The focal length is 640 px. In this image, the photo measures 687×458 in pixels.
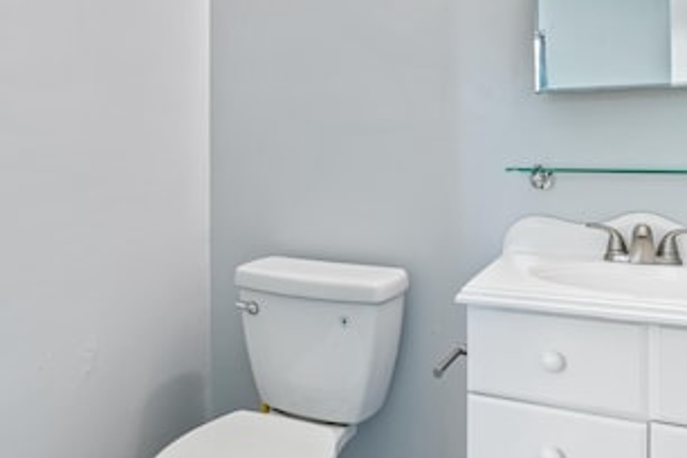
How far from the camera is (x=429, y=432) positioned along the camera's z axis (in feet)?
5.92

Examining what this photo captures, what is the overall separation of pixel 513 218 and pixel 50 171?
3.62 ft

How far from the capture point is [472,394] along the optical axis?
1301 mm

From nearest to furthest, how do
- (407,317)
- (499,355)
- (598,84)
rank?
1. (499,355)
2. (598,84)
3. (407,317)

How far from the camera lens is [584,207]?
156 centimetres

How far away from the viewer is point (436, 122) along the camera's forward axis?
5.45ft

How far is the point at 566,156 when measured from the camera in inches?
61.4

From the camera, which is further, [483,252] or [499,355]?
[483,252]

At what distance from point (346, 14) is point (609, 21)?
0.66 m

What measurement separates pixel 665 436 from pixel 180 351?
1246 millimetres

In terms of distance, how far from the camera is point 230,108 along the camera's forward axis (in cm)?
190

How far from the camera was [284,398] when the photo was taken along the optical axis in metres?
1.73

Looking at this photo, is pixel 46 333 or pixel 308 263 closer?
pixel 46 333

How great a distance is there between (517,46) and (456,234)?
0.50 m

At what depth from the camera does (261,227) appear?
1913mm

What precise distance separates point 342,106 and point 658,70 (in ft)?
2.54

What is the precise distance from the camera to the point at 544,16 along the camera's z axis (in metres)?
1.51

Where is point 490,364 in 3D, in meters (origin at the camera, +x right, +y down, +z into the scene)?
(0.27, 0.24, 1.28)

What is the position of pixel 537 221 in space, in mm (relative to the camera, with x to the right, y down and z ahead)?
(462, -28, 1590)

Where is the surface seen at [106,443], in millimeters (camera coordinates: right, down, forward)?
(-591, 519, 1653)

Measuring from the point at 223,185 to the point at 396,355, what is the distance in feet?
2.31

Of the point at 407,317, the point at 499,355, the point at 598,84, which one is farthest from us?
the point at 407,317
